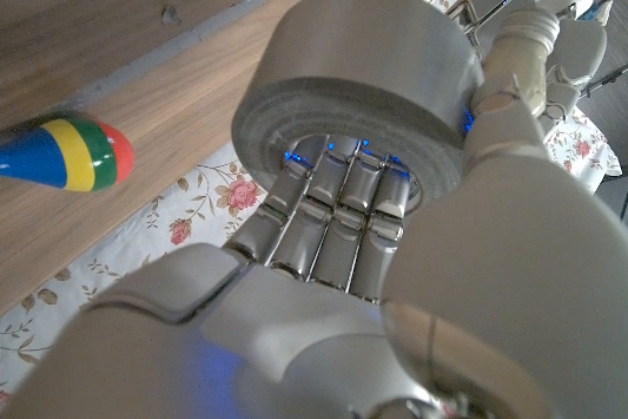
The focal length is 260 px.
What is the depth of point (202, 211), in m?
0.49
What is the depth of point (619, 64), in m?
1.47
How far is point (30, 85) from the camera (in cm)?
18.8
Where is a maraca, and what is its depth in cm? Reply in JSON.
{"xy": [44, 156], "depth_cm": 19.6}
